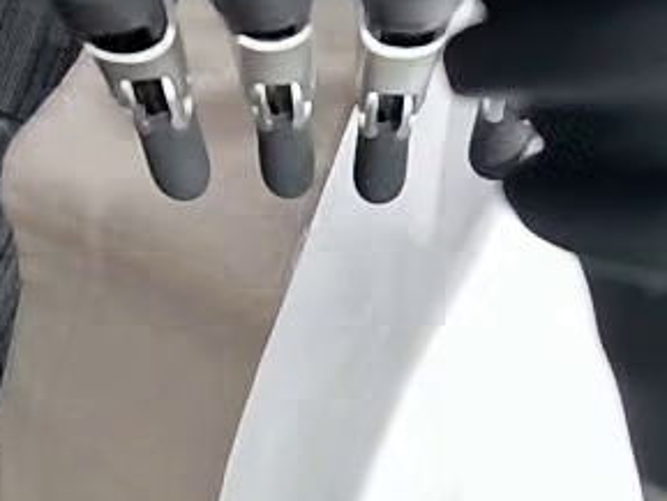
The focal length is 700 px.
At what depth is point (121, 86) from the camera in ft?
0.434

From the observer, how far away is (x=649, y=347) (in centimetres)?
6.6

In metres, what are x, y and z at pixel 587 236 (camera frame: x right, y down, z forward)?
(0.023, -0.001, 0.065)

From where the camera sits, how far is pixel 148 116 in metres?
0.143

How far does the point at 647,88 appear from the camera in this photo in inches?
2.16

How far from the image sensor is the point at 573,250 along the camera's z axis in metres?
0.067

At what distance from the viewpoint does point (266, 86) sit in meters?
0.146

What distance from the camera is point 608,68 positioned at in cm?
5.6

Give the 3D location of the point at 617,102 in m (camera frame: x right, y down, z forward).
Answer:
(0.023, -0.012, 0.058)

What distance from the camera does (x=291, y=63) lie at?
14.1 centimetres

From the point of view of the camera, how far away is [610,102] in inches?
2.31

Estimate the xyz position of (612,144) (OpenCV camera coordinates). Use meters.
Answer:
(0.024, -0.009, 0.061)
